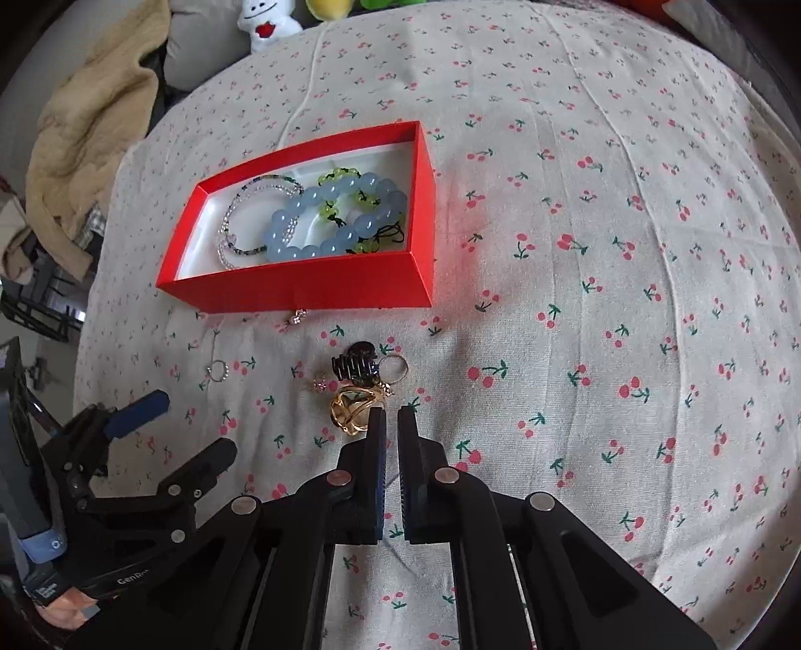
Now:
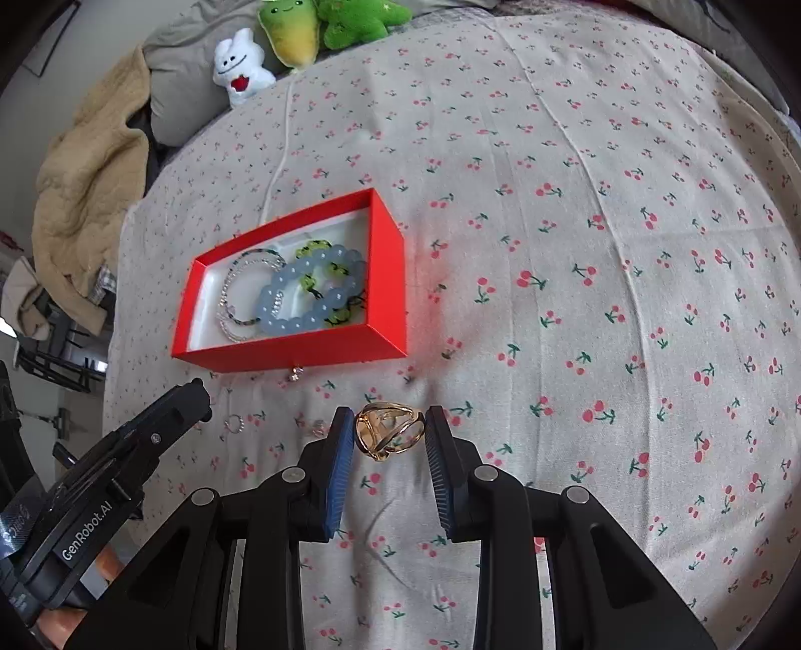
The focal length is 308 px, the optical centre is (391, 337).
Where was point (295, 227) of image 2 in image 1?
[320, 154]
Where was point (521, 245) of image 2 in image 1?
[563, 209]
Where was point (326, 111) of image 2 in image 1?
[357, 59]
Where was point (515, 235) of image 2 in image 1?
[557, 198]
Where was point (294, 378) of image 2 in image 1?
[295, 321]
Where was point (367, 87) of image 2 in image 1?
[405, 42]
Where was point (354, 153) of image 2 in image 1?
[387, 98]
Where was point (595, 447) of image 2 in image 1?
[628, 426]
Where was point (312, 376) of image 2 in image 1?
[317, 319]
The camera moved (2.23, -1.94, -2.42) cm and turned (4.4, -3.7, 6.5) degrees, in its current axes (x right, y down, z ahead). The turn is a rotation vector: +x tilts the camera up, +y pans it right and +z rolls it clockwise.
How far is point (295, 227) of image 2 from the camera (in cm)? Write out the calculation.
In image 1: (320, 154)
Lens distortion: too large to triangulate
Depth by eye ≈ 20.4 cm
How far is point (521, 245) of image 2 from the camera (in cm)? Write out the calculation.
In image 1: (563, 209)
Lens distortion: too large to triangulate
Depth by eye ≈ 17.8 cm
